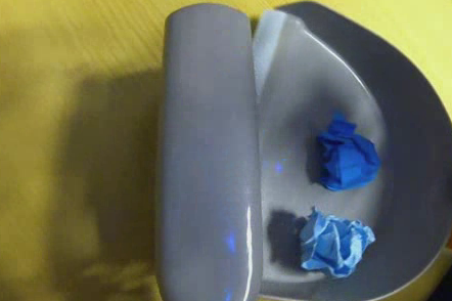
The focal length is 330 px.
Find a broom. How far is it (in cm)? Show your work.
Position in the image: (209, 173)
Endpoints: (157, 262), (259, 262)
Size in the image = 259 - 157 = 102 px
True size: about 3.1 cm
Depth = focal length * true size / size in the image = 330 * 3.1 / 102 = 10.0 cm
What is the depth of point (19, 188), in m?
0.17
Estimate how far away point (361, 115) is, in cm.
23.1
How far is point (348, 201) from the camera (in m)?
0.22
